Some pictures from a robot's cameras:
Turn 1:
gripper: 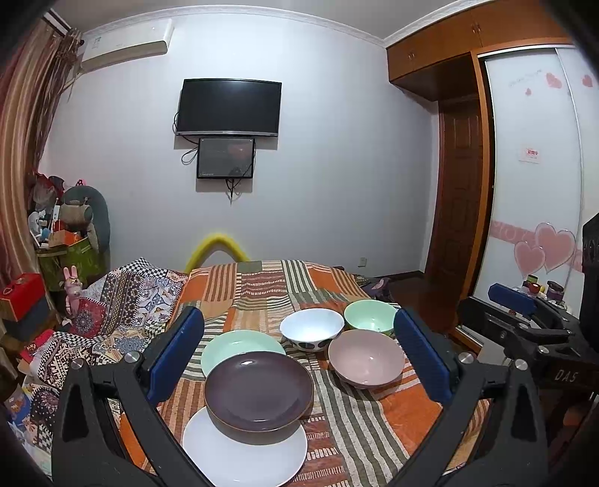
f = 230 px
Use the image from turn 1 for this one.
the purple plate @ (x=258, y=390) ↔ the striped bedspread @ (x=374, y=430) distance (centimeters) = 21.8
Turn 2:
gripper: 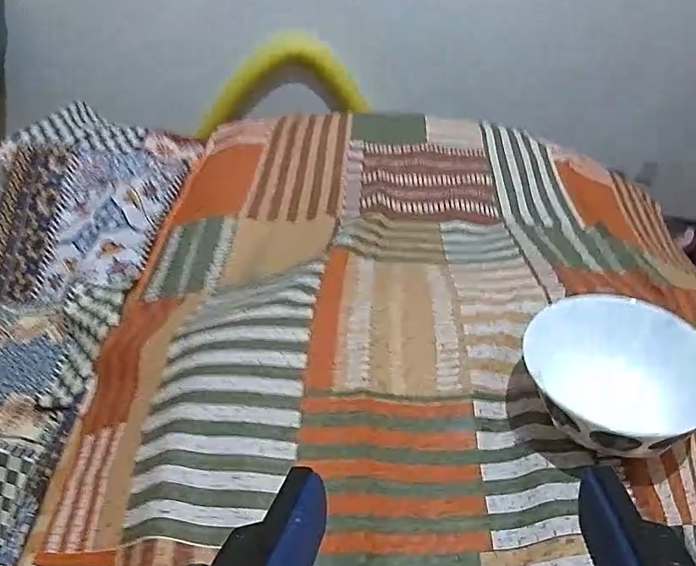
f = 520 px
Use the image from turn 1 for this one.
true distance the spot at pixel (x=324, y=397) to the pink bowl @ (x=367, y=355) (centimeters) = 14.6
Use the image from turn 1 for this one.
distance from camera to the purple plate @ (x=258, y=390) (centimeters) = 34.7
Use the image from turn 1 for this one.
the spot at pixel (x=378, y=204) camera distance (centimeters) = 201.1
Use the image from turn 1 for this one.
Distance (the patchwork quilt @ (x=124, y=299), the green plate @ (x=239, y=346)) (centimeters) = 66.7
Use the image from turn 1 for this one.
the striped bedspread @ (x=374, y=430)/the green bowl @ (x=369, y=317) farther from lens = green bowl
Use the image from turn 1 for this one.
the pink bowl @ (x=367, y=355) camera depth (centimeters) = 44.3
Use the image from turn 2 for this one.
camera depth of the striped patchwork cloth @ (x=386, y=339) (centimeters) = 38.8
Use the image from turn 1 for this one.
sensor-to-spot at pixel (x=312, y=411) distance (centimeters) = 32.0
